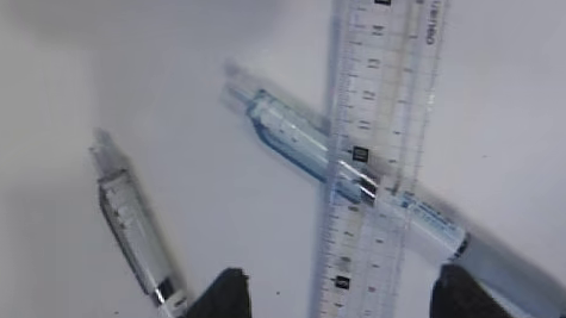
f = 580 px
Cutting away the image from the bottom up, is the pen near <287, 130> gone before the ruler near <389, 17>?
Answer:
yes
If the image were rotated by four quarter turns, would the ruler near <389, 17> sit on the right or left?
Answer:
right
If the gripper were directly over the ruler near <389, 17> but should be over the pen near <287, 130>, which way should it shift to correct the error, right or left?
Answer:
left
